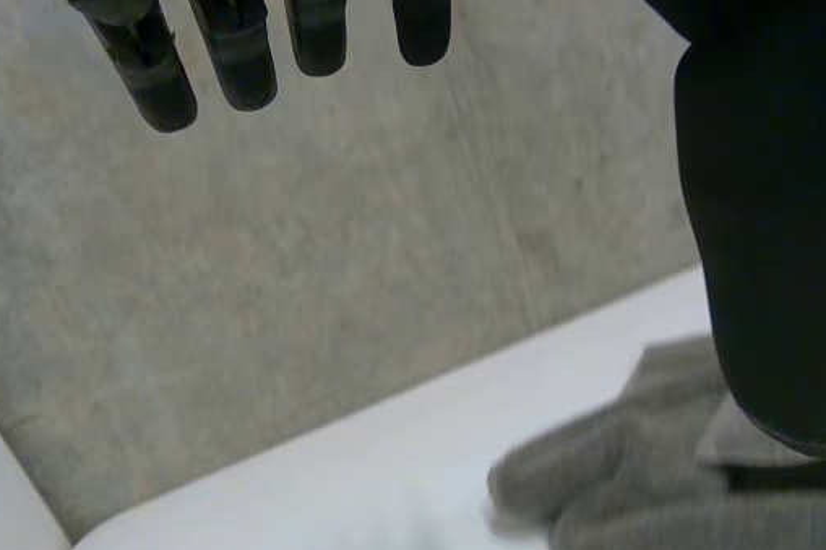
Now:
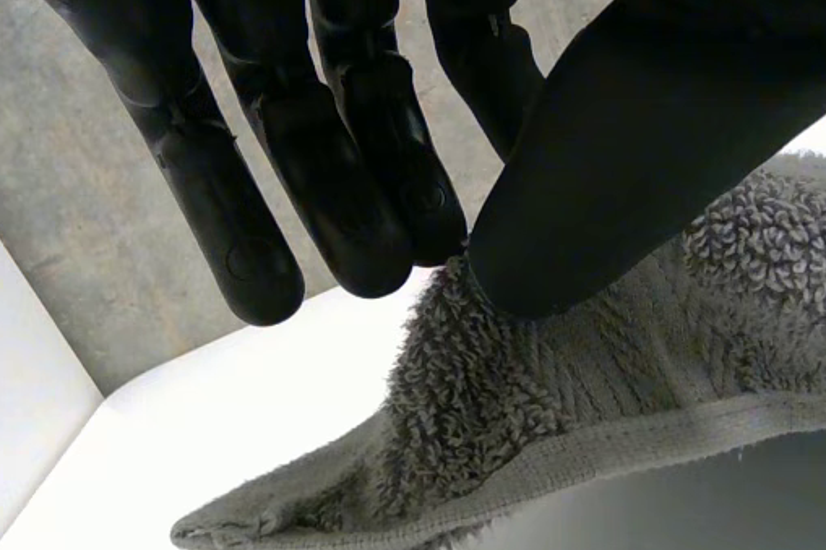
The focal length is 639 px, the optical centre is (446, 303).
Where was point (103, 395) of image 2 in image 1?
[71, 541]
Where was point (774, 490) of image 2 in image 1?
out of view
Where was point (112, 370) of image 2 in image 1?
[80, 516]
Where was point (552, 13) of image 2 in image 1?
[496, 202]
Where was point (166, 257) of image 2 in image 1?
[137, 414]
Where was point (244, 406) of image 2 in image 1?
out of view
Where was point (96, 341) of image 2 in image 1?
[67, 489]
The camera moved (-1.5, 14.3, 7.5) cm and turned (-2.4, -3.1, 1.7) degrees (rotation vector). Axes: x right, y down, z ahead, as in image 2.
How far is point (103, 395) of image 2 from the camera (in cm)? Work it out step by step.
Match in image 1: (71, 541)
Lens distortion: small
Without the rotation = (71, 541) rotated by (2.4, 3.1, -1.7) degrees = (128, 515)
Disparity in y = 515 - 395 = 120 px
Pixels from centre = 515 - 303 = 212 px
Depth = (focal length · move down - pixels from centre · move ahead) / disparity = (639 · 14.3 - 212 · 7.5) / 120 = (9137.7 - 1590) / 120 = 7547.7 / 120 = 62.9 cm
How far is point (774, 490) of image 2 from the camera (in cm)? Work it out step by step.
Match in image 1: out of view, so can't triangulate
Estimated depth ≈ 19.7 cm
